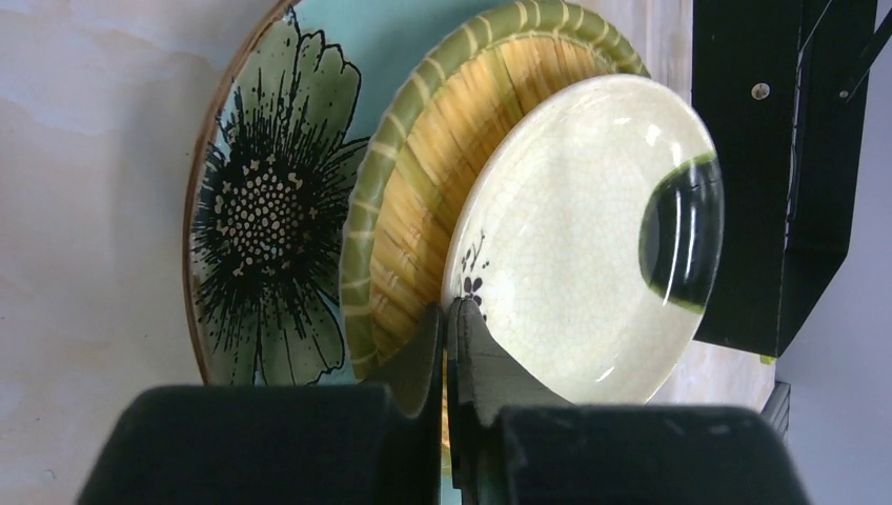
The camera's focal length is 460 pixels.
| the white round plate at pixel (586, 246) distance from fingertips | 8 centimetres |
